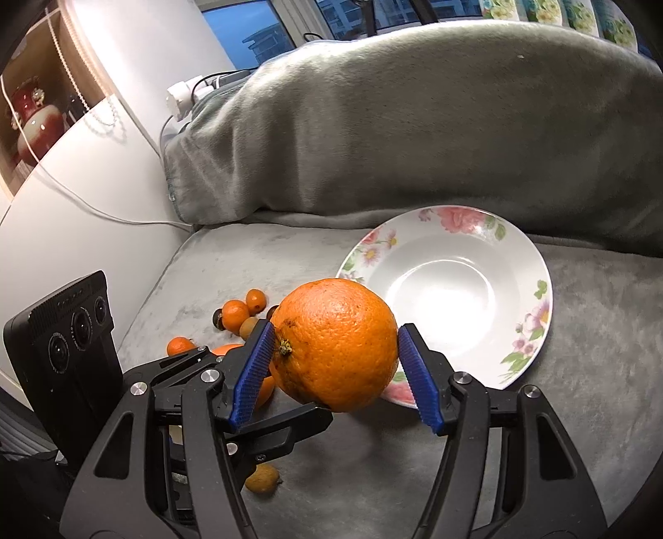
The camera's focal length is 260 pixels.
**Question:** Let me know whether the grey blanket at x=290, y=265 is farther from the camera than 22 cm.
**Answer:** yes

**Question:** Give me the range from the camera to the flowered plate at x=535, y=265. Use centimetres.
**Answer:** ~15.1 cm

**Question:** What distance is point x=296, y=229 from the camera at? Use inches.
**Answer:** ~13.7 in

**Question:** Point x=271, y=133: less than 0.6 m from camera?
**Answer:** yes

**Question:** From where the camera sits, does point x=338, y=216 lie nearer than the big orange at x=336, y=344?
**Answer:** no

